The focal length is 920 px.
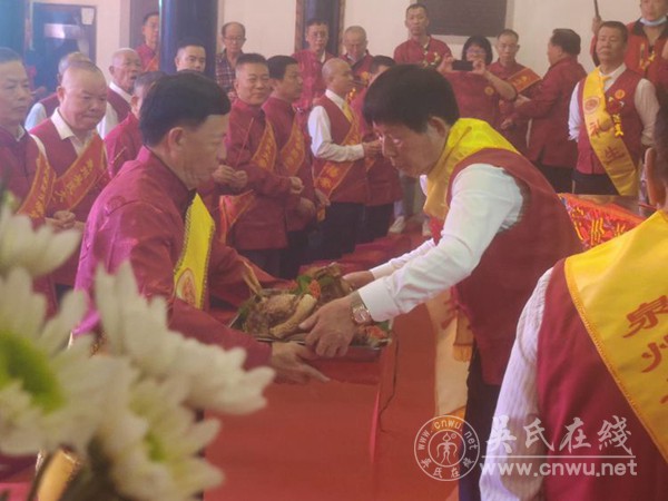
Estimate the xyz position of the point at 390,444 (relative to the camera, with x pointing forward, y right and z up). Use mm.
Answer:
(2346, 144, -496)

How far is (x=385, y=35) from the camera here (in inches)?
322

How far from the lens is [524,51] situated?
8.02 m

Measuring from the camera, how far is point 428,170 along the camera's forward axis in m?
1.98

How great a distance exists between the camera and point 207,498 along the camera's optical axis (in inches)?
83.0

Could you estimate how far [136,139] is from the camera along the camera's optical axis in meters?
3.31

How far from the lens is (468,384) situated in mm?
2010

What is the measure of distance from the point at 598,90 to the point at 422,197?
2862 mm

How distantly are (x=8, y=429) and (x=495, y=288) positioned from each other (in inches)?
58.5

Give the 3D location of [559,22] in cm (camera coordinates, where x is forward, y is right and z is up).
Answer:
(790, 194, 196)

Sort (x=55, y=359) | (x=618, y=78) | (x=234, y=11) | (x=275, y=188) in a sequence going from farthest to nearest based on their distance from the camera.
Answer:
(x=234, y=11)
(x=618, y=78)
(x=275, y=188)
(x=55, y=359)

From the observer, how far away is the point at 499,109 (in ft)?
23.0

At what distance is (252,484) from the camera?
2227 millimetres

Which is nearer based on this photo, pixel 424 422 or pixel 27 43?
pixel 424 422

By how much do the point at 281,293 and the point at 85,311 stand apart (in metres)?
1.57

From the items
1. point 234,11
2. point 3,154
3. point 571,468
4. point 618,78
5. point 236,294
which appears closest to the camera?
point 571,468

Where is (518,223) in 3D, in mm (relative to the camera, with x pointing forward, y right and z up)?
(1783, 358, 53)

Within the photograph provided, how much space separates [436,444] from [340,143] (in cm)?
347

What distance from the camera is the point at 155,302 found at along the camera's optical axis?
1.52 feet

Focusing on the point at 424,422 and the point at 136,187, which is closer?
the point at 136,187

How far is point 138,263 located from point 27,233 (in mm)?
1094

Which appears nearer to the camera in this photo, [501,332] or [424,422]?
[501,332]

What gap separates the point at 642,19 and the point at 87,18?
4.62 m
